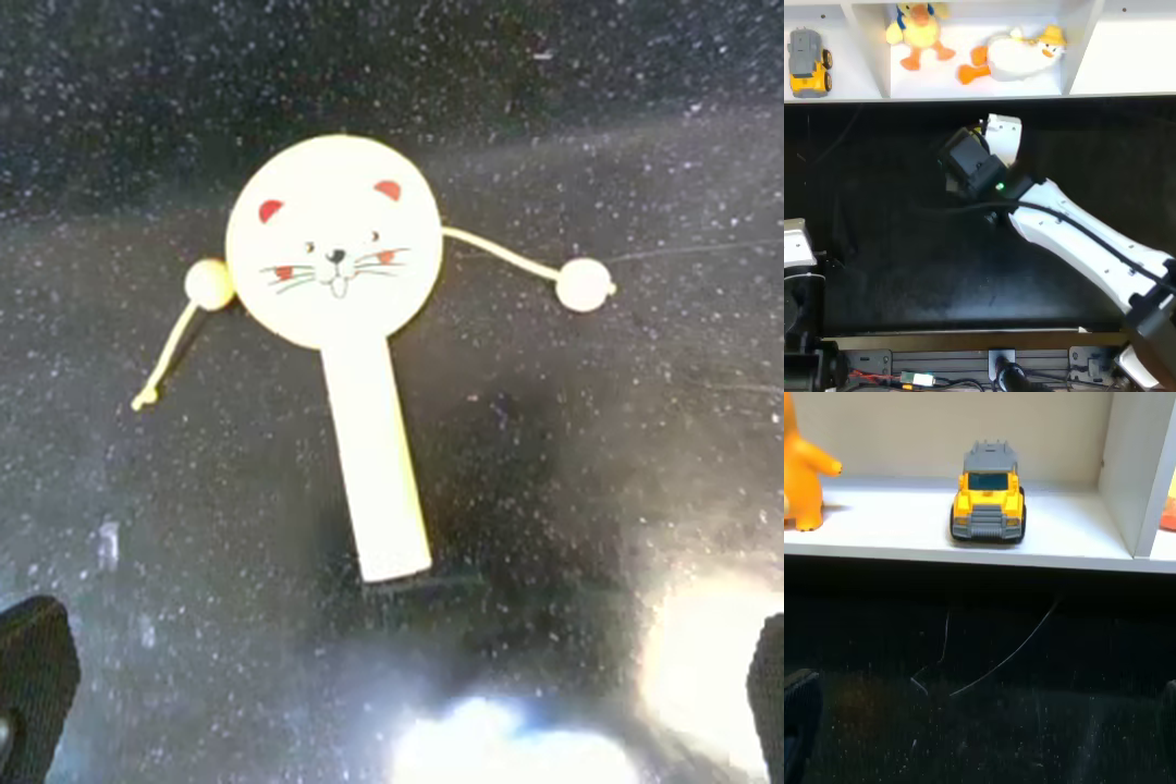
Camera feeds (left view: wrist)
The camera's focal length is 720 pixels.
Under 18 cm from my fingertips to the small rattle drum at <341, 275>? yes
